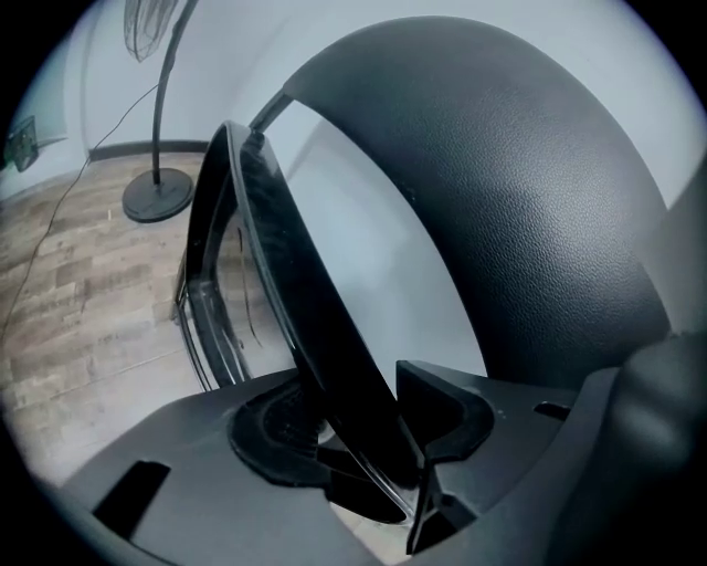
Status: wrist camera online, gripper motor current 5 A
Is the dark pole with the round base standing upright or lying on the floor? It is standing upright.
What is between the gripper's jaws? A glossy black frame or bar
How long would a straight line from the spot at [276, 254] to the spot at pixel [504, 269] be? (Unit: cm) 16.2 cm
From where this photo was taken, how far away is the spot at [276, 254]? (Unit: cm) 8.2 cm
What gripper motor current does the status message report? The reported gripper motor current is 5 A.
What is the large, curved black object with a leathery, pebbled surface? It looks like the backrest of a chair.
